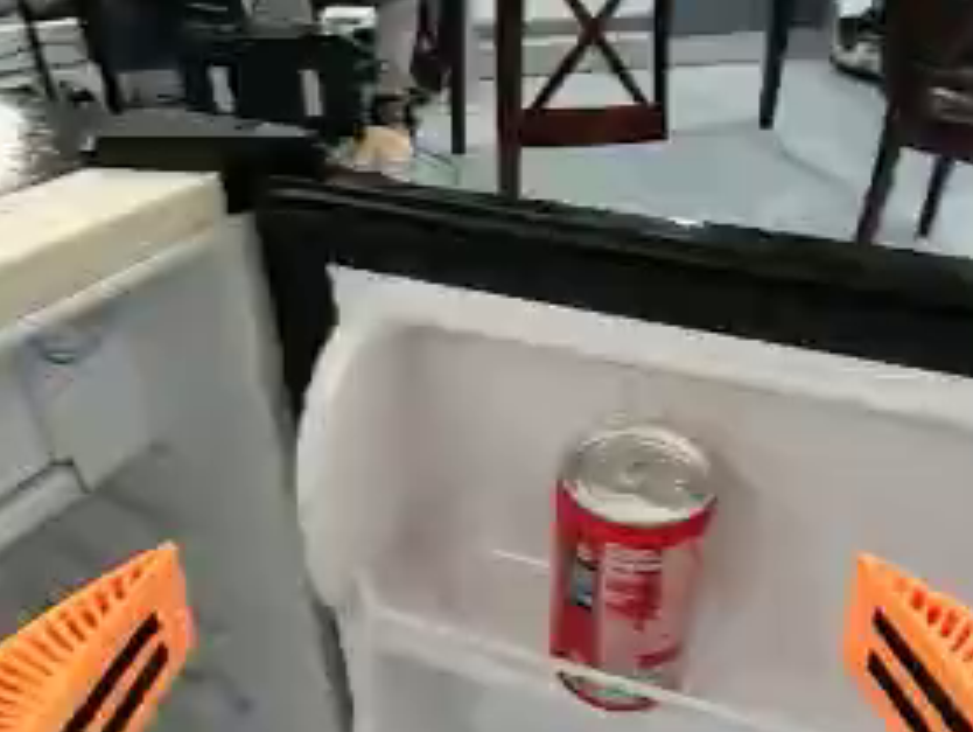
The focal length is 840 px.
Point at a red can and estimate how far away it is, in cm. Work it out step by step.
Position in the image: (638, 478)
Edges: (601, 666), (650, 426)
Size in the image = √((650 − 601)² + (666 − 426)²) = 245 px
Actual size ≈ 9.0 cm
Depth = focal length × actual size ÷ size in the image = 840 × 9.0 ÷ 245 = 30.9 cm
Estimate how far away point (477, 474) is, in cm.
36.2
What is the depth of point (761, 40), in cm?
386.5
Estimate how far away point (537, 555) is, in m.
0.37
